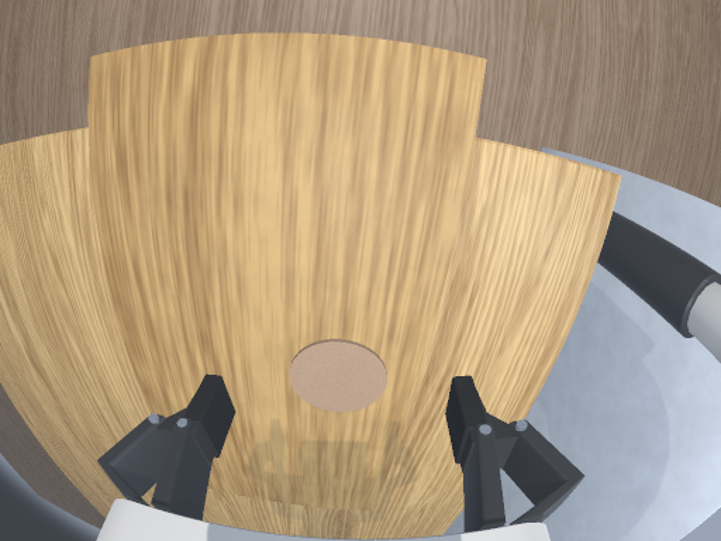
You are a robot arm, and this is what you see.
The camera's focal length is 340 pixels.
Query: Is it the spot at pixel 459,374 or the spot at pixel 317,134 that's farther from the camera?
Result: the spot at pixel 459,374
Query: Please report the distance between the lens and the coaster located at 338,375. (in inches)
Result: roughly 11.7in
Query: In this picture, how far from the camera is the spot at pixel 55,52 in inches?
Result: roughly 25.4in
Query: If I'm looking through this camera, how far away is the spot at pixel 96,278 in inches?
Result: roughly 10.3in
Query: Depth-wise, how much farther is the spot at pixel 210,275 than the spot at pixel 248,45 in inches?
Result: roughly 2.9in
